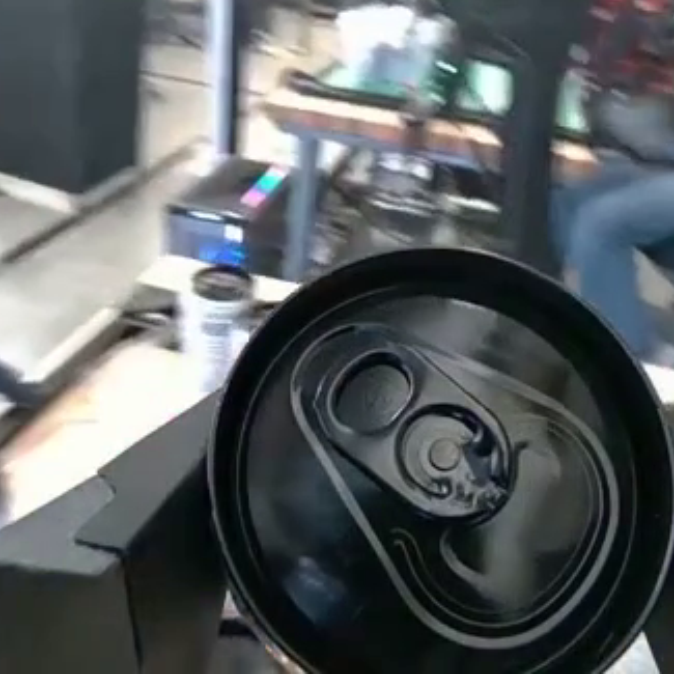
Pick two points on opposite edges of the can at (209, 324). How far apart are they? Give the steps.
True size ≈ 8.0 cm
Opposite edges: (195, 367), (228, 267)
Apparent size = √((228 − 195)² + (367 − 267)²) = 105 px
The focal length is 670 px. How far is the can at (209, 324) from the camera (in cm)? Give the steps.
Distance = focal length × true size ÷ apparent size = 670 × 8.0 ÷ 105 = 51.0 cm
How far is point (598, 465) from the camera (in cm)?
8.2
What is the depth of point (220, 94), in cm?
320.2
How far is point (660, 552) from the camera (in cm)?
7.9
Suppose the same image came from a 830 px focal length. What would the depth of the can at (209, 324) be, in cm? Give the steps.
Distance = focal length × true size ÷ apparent size = 830 × 8.0 ÷ 105 = 63.2 cm
